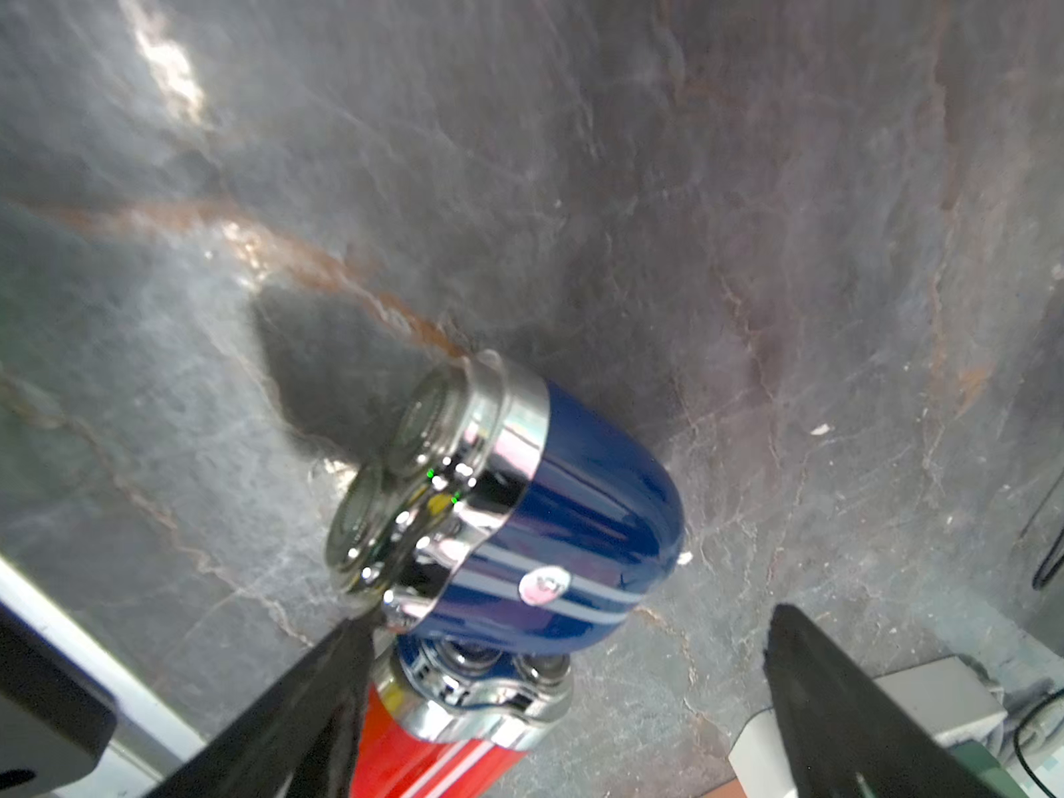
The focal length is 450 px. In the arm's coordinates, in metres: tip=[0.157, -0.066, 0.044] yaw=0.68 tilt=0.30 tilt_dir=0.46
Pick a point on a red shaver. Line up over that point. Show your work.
Red shaver: pixel (433, 754)
Going straight down, the gripper lands at: (566, 639)
Gap right in the image ≈ -0.031 m
Gap up in the image ≈ -0.026 m
Image right, in the arm's axes = (cos(yaw), sin(yaw)) = (cos(0.68), sin(0.68)) = (0.778, 0.629)
Image up, in the arm's axes = (-sin(yaw), cos(yaw)) = (-0.629, 0.778)
Move = gap right · image right + gap up · image up = -0.031 · (0.778, 0.629) + (-0.026) · (-0.629, 0.778) = (-0.008, -0.040) m
Target = tip + move = (0.157, -0.066) + (-0.008, -0.040) = (0.149, -0.106) m
Distance to move = √((-0.008)² + (-0.040)²) = 0.041 m
Lined up before moving (within 0.02 m)? 0.041 ≥ 0.02, so no
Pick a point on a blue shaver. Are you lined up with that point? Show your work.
Blue shaver: pixel (544, 511)
Going straight down, the gripper lands at: (566, 639)
Gap right in the image ≈ -0.004 m
Gap up in the image ≈ 0.038 m
Image right, in the arm's axes = (cos(yaw), sin(yaw)) = (cos(0.68), sin(0.68)) = (0.778, 0.629)
Image up, in the arm's axes = (-sin(yaw), cos(yaw)) = (-0.629, 0.778)
Move = gap right · image right + gap up · image up = -0.004 · (0.778, 0.629) + 0.038 · (-0.629, 0.778) = (-0.027, 0.027) m
Target = tip + move = (0.157, -0.066) + (-0.027, 0.027) = (0.130, -0.039) m
Distance to move = √((-0.027)² + 0.027²) = 0.038 m
Lined up (within 0.02 m)? 0.038 ≥ 0.02, so no
